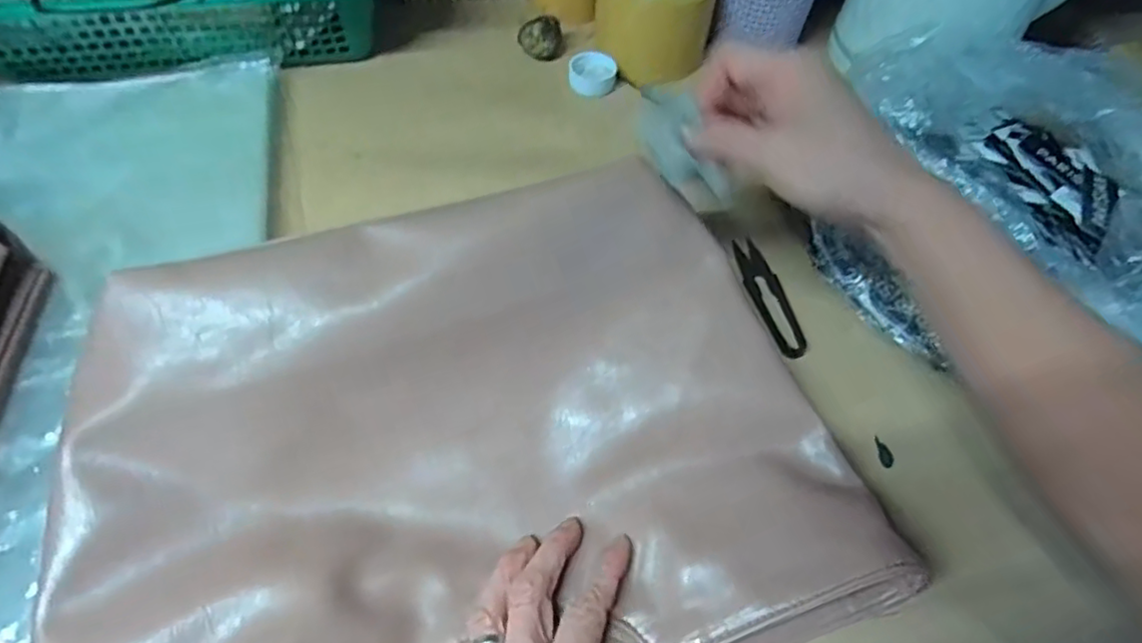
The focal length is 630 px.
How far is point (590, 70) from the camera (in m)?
0.54
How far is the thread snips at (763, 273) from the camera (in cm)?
43.1
